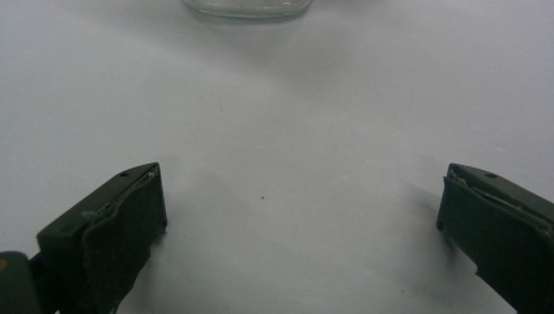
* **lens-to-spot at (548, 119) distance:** 0.118 m
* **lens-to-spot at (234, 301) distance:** 0.086 m
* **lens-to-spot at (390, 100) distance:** 0.121 m
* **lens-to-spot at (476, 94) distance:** 0.123 m
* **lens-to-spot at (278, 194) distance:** 0.102 m
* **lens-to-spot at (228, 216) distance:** 0.098 m
